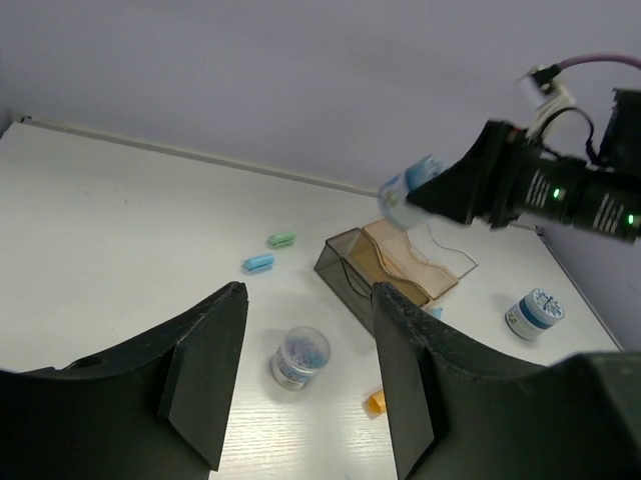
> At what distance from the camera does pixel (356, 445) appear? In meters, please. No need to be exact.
Looks like 0.45 m.
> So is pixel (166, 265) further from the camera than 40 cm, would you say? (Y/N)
Y.
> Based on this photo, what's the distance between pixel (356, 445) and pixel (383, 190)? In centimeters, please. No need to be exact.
30 cm or so.
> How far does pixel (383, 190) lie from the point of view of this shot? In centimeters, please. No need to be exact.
It's about 47 cm away.
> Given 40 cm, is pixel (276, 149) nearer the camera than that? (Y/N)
N.
